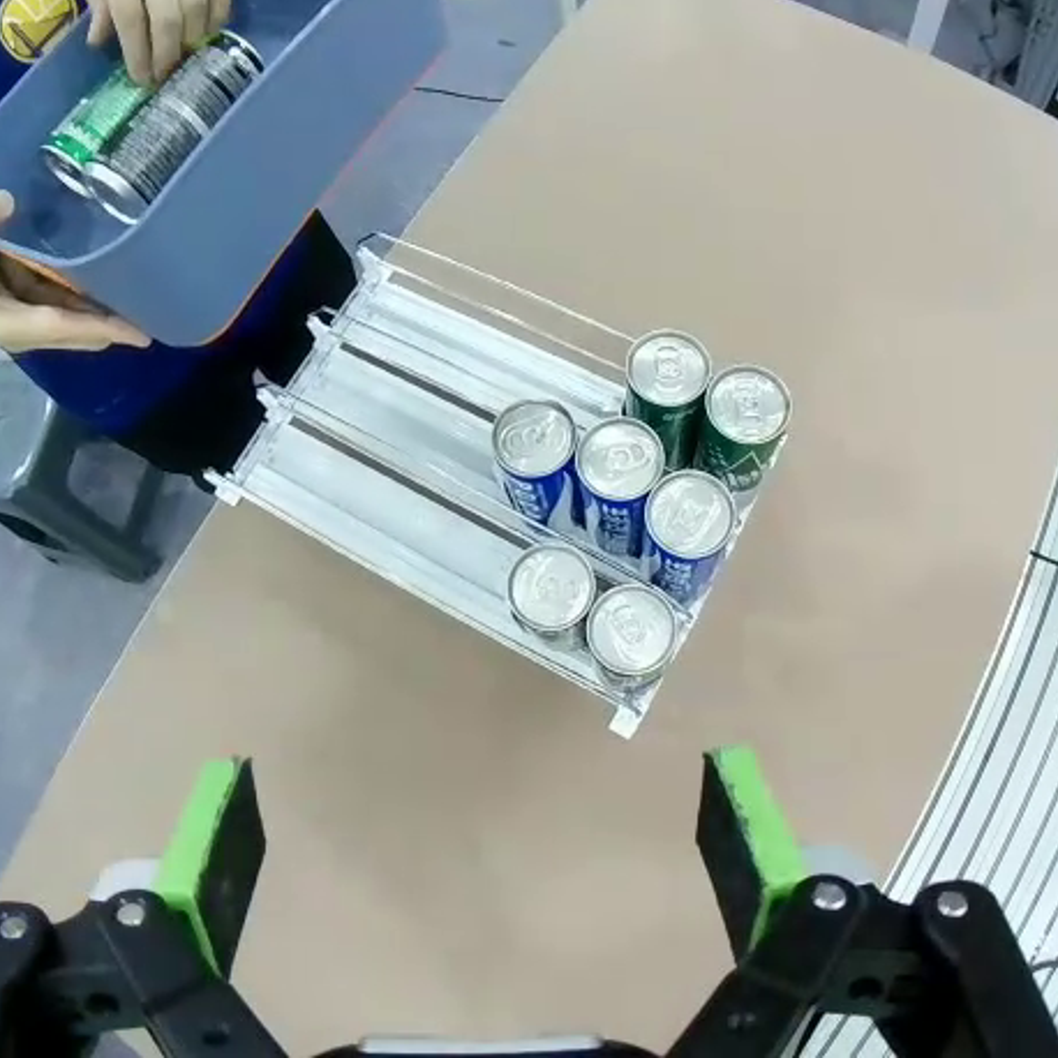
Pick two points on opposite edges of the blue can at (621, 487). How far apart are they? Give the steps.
Actual span ~ 4.1 cm
Endpoints: (578, 476), (648, 494)
Apparent span = sqrt((648 - 578)**2 + (494 - 476)**2) = 72 px
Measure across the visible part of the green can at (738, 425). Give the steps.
Actual span ~ 4.8 cm
Endpoints: (705, 408), (778, 445)
Apparent span = sqrt((778 - 705)**2 + (445 - 408)**2) = 82 px
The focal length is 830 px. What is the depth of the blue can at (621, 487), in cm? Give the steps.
Depth = focal length * actual span / apparent span = 830 * 4.1 / 72 = 47.3 cm
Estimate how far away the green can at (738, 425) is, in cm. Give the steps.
Depth = focal length * actual span / apparent span = 830 * 4.8 / 82 = 48.6 cm
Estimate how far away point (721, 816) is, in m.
0.13
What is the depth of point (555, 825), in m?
0.55
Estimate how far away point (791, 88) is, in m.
0.71
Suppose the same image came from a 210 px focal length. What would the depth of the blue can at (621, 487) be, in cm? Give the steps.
Depth = focal length * actual span / apparent span = 210 * 4.1 / 72 = 12.0 cm
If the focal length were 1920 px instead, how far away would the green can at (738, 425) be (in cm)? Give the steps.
Depth = focal length * actual span / apparent span = 1920 * 4.8 / 82 = 112.4 cm
